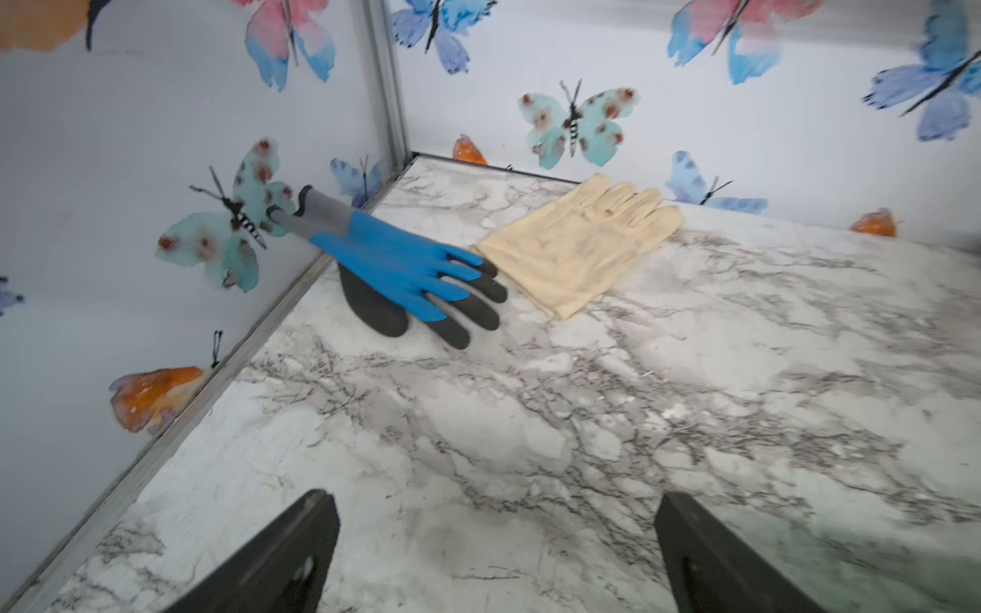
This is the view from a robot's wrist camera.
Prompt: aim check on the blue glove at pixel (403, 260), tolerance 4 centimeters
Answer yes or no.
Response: No.

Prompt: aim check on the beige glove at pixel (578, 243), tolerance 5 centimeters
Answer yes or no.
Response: No.

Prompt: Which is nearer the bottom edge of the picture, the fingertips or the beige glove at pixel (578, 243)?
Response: The fingertips.

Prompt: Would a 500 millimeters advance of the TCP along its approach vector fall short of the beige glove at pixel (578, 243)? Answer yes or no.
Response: No.

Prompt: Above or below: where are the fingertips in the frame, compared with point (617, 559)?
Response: Above.

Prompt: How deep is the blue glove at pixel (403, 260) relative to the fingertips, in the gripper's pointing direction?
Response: 25.1 centimeters.

